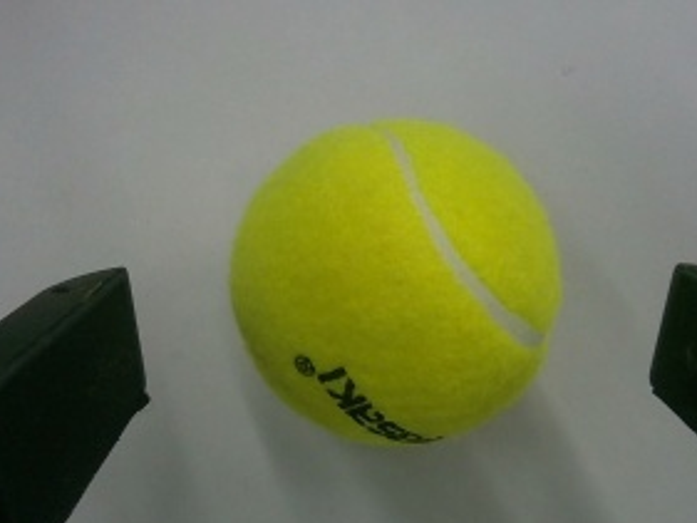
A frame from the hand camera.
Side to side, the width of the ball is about 6cm.
